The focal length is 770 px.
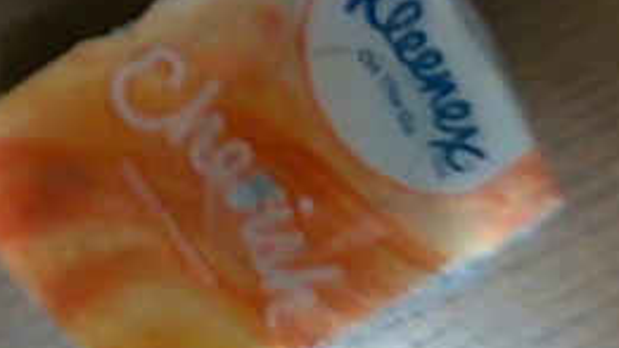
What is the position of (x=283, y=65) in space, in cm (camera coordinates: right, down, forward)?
(-0.3, -1.4, 10.5)

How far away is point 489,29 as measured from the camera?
13.6 centimetres

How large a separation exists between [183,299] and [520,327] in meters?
0.068

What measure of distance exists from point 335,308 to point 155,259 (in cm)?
2.5

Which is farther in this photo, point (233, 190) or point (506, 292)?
point (506, 292)

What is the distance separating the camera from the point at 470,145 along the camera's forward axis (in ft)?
0.345

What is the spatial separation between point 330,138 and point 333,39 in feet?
0.042

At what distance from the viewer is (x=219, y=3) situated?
0.106 metres

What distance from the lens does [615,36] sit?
137 mm

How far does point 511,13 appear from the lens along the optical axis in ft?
0.446

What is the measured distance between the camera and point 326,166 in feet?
0.349

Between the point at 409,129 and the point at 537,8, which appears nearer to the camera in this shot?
the point at 409,129

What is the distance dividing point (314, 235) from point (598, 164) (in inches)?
2.49

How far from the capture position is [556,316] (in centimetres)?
14.4

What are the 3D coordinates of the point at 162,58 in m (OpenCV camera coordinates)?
(-0.018, -0.015, 0.108)

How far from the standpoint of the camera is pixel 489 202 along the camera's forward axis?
0.348ft

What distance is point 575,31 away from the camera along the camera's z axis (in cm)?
13.6

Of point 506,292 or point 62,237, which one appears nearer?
point 62,237

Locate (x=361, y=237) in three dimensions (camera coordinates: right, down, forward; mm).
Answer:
(7, 9, 107)
